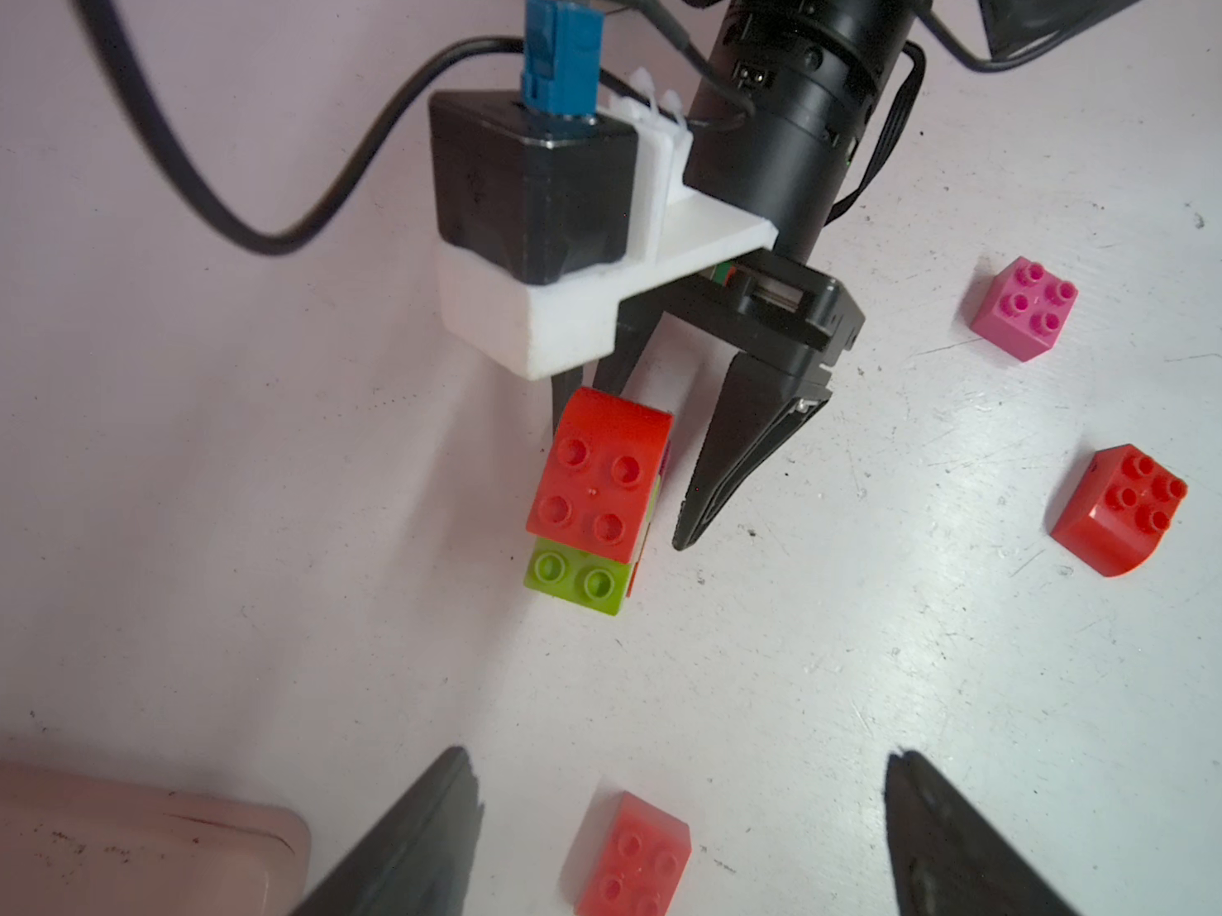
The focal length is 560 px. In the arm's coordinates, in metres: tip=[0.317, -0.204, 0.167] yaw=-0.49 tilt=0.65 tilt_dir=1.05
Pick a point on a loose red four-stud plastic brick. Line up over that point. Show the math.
Loose red four-stud plastic brick: pixel (633, 869)
Where the gripper would land: (665, 657)
Gap right in the picture ≈ -0.012 m
Gap up in the picture ≈ -0.073 m
Picture right, in the arm's axes = (cos(yaw), sin(yaw)) = (cos(-0.49), sin(-0.49)) = (0.882, -0.471)
Picture up, in the arm's axes = (-sin(yaw), cos(yaw)) = (0.471, 0.882)
Move = gap right · picture right + gap up · picture up = -0.012 · (0.882, -0.471) + (-0.073) · (0.471, 0.882) = (-0.045, -0.059) m
New position = tip + move = (0.317, -0.204) + (-0.045, -0.059) = (0.272, -0.263) m
Length of the move = √((-0.045)² + (-0.059)²) = 0.074 m
Already lined up (within 0.02 m)? 0.074 ≥ 0.02, so no
